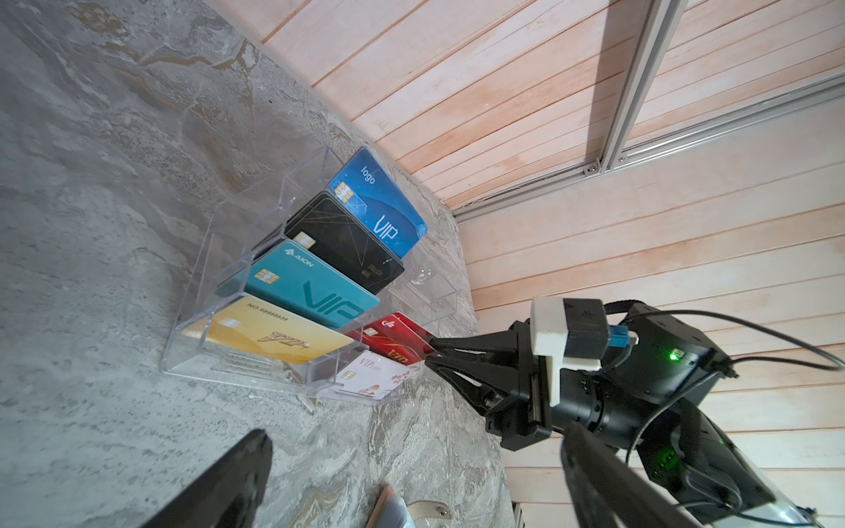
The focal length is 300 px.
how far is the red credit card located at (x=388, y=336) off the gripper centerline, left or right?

left: 1.8 cm

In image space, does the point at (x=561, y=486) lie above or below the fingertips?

below

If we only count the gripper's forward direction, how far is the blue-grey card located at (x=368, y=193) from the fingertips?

~12.0 cm

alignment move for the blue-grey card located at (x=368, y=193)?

left: 2.6 cm, up: 4.7 cm

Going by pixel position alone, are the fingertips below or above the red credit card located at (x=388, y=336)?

below

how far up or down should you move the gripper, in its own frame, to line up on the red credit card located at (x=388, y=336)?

down: 6.6 cm

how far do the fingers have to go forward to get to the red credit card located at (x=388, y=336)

~13.4 cm

